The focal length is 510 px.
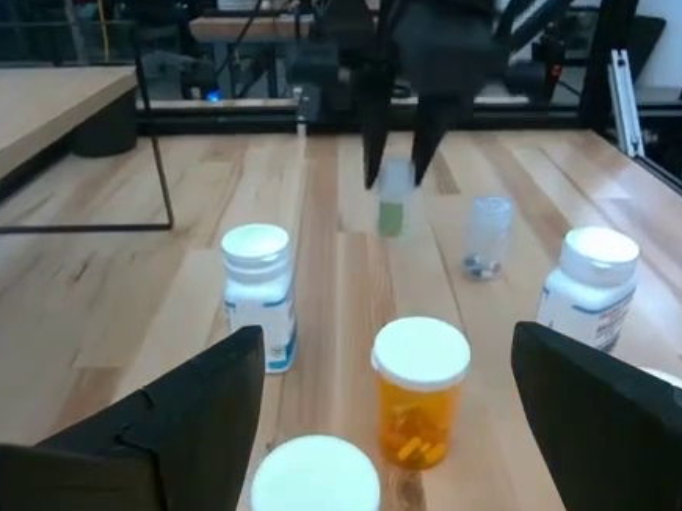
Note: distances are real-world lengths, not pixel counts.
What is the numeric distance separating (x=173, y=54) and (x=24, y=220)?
2.773 m

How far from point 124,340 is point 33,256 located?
0.544 feet

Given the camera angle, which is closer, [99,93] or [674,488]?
[674,488]

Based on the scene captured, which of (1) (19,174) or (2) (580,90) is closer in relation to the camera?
(1) (19,174)

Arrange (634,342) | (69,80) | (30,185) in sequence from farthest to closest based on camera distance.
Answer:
1. (30,185)
2. (69,80)
3. (634,342)

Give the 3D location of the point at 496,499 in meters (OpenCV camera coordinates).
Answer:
(0.074, 0.116, 0.239)

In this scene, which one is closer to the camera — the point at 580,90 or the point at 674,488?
the point at 674,488

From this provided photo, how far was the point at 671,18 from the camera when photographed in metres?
3.202

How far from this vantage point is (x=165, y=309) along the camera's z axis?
372 mm

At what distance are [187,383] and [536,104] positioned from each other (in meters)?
0.786

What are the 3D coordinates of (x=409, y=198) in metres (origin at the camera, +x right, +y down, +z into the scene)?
(0.072, -0.059, 0.529)

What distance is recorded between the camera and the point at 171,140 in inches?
27.55

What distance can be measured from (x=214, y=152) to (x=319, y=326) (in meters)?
0.382

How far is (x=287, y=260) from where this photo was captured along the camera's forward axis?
0.293m

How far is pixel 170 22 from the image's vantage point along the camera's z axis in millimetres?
2985

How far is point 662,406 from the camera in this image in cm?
6.7

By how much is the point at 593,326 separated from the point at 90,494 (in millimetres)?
288

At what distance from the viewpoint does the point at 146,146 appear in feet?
2.234

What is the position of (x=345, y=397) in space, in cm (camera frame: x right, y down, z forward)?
(0.3, 8.3, 29.7)

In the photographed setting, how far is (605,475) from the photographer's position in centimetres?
7.4

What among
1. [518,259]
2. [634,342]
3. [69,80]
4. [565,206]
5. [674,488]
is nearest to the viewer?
[674,488]

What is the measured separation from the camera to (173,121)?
28.10 inches

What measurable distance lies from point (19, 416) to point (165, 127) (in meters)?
0.512
